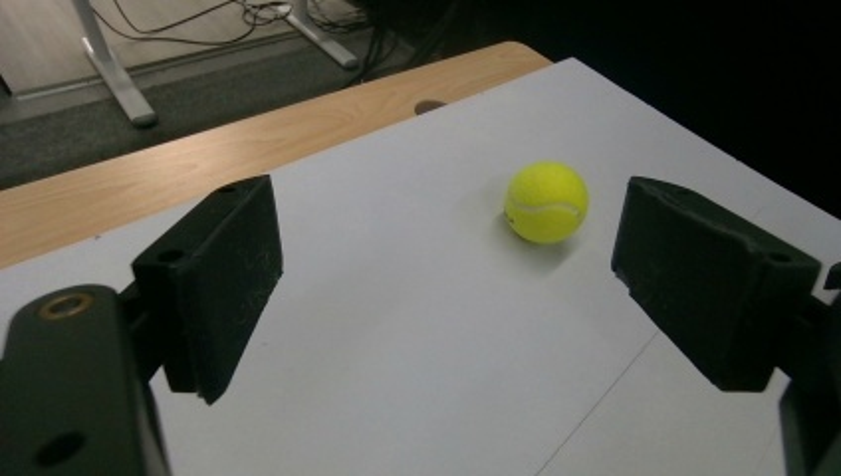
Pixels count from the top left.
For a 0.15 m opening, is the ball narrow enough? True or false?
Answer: True
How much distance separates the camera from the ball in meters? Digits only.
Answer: 0.322
